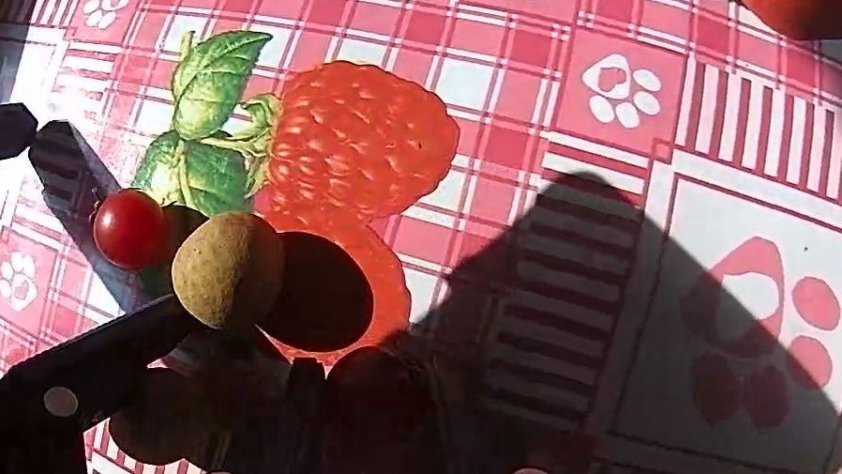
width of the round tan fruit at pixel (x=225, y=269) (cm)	2.4
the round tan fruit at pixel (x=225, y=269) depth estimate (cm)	11.7
